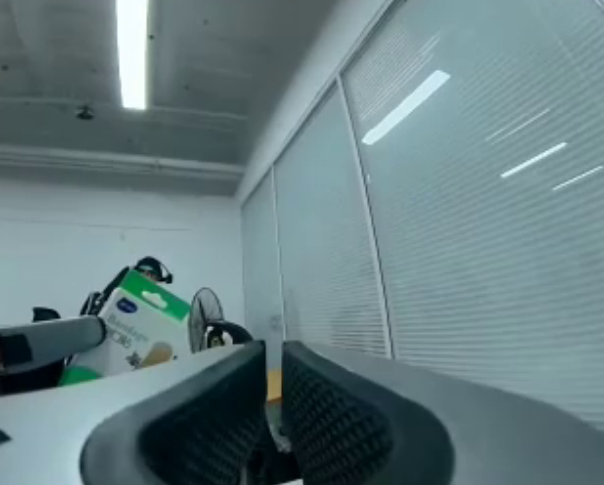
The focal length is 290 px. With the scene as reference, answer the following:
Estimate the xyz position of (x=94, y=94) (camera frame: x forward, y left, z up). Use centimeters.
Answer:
(302.8, 274.8, 188.9)

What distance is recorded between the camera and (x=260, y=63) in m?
2.96

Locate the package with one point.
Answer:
(129, 327)

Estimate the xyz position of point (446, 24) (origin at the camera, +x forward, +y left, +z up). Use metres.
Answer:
(0.913, -0.594, 0.823)

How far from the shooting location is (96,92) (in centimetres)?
300.1

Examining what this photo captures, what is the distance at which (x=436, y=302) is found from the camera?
105.2 centimetres

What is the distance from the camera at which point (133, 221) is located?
3.21 meters

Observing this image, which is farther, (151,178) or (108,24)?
(151,178)

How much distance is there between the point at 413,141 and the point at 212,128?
3.23m

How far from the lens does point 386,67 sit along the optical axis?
1251 millimetres

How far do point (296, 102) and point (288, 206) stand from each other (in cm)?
83.3

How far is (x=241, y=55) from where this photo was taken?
281.3cm

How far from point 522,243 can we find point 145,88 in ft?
8.79

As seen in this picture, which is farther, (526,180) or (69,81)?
(69,81)

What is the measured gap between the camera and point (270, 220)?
8.781 feet

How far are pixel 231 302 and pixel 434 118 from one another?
3041 mm

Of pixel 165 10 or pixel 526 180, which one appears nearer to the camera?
pixel 526 180

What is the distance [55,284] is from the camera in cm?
270.7
